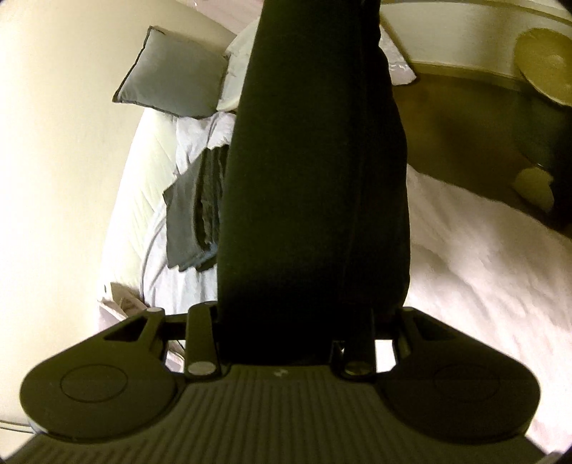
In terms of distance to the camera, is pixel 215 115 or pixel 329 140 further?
pixel 215 115

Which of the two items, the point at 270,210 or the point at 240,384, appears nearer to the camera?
the point at 240,384

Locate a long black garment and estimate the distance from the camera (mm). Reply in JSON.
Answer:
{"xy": [315, 161], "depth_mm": 89}

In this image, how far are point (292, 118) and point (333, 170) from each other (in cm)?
2.4

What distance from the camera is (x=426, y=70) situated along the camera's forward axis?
88.7cm

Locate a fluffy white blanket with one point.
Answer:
[483, 268]

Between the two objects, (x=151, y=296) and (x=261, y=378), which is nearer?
(x=261, y=378)

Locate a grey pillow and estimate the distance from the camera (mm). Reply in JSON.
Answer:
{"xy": [172, 75], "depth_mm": 788}

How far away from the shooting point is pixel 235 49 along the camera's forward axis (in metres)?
0.92

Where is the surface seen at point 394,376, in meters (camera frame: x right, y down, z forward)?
(0.027, 0.035, 0.058)

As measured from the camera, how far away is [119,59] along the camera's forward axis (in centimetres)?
74.6

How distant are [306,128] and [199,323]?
7.7 cm

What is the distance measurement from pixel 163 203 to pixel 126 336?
941mm

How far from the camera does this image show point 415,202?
410 millimetres

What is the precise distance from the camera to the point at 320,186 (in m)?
0.09

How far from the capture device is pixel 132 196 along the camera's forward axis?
93.0 centimetres

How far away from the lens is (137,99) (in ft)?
2.47

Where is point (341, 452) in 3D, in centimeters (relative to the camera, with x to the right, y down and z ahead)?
(1.0, 4.1, 3.9)

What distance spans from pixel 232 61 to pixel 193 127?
1.222 ft

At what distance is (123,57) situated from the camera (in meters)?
0.75
